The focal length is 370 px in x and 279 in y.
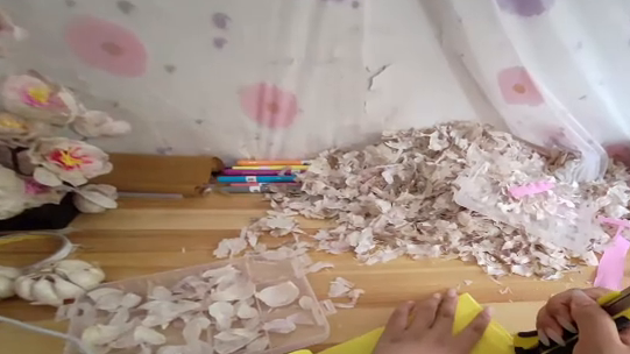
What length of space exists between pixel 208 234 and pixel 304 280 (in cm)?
17.0

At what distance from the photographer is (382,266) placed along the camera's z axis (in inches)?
15.53

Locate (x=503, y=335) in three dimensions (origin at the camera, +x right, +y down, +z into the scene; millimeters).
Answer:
(161, 187, 270)

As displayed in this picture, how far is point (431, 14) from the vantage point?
0.477 m

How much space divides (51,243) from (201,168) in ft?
0.667

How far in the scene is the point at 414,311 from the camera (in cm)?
28.9

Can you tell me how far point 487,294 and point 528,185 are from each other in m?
0.215

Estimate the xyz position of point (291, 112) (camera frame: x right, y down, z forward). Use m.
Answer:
(-0.022, -0.113, 0.588)

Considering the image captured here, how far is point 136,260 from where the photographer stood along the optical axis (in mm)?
465

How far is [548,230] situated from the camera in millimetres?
389

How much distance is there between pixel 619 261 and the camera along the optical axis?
1.129 ft

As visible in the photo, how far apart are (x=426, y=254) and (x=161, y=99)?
0.442 meters

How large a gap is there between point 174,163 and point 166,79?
0.457 feet

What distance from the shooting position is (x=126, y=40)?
1.873 ft

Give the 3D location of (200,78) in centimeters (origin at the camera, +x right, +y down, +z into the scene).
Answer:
(-12.6, -15.3, 58.3)

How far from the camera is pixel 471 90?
52.0 cm

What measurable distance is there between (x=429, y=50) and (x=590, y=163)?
312 millimetres

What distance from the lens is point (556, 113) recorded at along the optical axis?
473 mm
